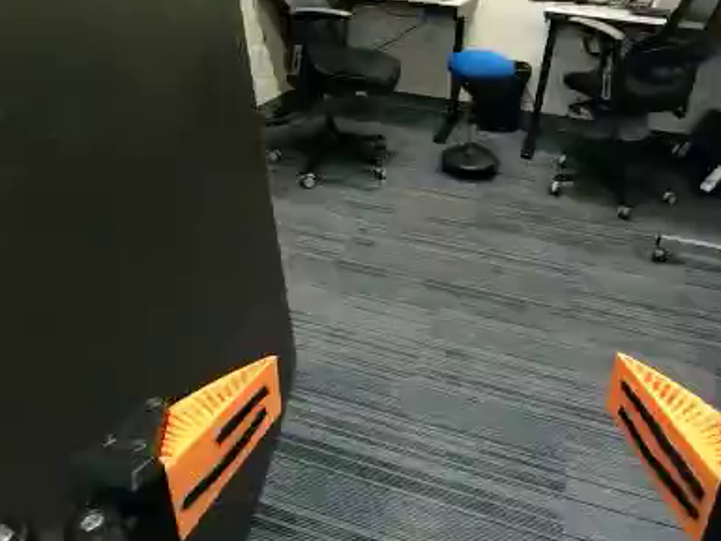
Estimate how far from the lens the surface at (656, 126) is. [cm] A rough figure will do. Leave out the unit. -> 261
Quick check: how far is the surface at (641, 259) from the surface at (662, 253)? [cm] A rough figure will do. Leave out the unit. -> 8
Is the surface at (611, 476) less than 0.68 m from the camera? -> no
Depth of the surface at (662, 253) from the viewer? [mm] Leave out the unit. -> 1689
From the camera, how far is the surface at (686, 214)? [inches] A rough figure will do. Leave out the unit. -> 79
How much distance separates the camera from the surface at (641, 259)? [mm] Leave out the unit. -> 1726
